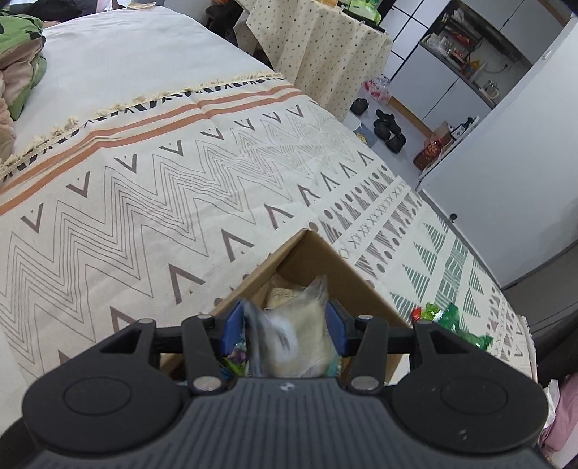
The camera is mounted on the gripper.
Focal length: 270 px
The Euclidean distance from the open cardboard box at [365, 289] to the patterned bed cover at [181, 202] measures 24.5 centimetres.
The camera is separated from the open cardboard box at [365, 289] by 24.7 centimetres.
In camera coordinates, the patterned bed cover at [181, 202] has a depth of 32.6 centimetres.
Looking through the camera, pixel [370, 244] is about 43.7 centimetres away.
